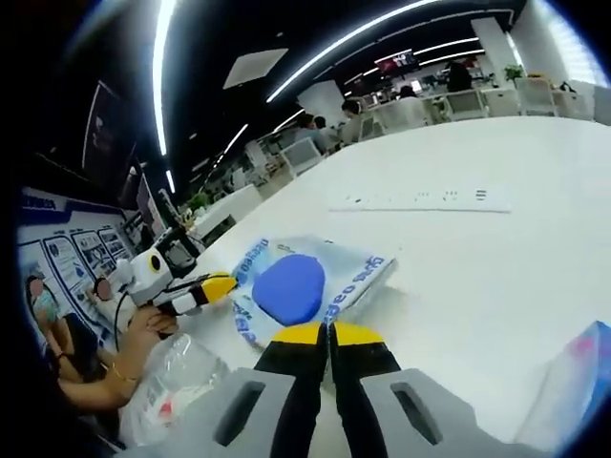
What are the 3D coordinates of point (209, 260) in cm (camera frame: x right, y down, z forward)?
(-33.7, 8.3, 52.6)

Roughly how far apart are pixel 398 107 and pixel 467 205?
2280 mm

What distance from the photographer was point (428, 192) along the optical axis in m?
0.278

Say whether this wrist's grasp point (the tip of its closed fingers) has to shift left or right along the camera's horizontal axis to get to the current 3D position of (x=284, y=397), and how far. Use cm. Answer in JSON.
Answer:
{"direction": "left", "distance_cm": 2.4}

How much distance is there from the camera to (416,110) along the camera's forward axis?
185.0cm

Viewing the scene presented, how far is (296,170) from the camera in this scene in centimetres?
254.3

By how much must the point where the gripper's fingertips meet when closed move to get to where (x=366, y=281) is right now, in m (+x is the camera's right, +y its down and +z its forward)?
(0.022, -0.016, 0.024)

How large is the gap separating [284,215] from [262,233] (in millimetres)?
79

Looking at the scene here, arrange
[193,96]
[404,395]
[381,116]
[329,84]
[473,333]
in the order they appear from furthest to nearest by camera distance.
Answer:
1. [329,84]
2. [193,96]
3. [381,116]
4. [473,333]
5. [404,395]

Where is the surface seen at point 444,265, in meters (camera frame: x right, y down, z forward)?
(0.109, 0.031, 0.158)

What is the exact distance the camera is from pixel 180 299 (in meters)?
0.208

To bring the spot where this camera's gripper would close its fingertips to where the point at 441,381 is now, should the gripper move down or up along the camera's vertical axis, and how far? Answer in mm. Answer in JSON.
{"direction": "down", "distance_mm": 36}

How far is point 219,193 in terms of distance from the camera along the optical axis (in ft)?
15.874

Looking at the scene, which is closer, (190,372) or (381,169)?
(190,372)

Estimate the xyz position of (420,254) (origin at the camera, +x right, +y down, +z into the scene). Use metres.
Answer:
(0.098, 0.023, 0.187)

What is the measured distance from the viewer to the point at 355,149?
882mm

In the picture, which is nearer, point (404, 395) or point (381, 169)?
point (404, 395)

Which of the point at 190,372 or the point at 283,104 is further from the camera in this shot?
the point at 283,104

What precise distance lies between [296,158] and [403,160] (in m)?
2.242

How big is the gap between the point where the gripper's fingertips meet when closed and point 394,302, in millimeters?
55

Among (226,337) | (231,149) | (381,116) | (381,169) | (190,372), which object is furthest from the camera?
(231,149)

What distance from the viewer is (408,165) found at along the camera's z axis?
0.415 meters

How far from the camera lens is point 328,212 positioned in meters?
0.394

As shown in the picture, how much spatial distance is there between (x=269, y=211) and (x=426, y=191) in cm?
48.6

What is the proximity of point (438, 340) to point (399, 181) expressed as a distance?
312mm

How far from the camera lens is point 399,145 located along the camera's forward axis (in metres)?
0.614

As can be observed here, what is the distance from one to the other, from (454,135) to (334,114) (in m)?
4.421
